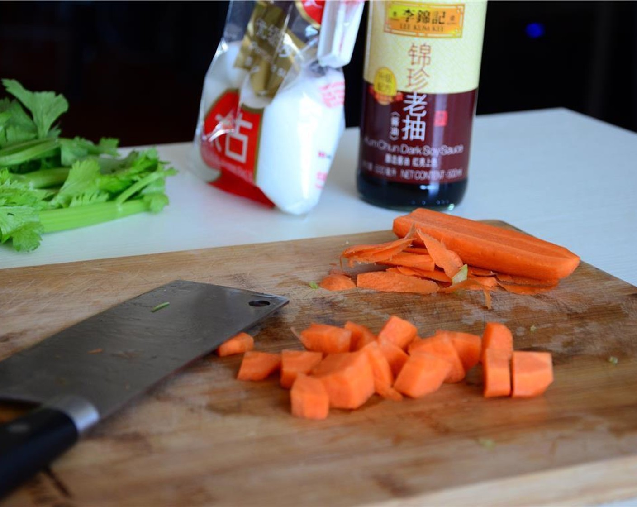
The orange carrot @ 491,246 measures 0.026 metres across.
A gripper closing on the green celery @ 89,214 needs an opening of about 0.014 metres.
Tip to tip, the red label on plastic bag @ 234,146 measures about 0.074 metres.
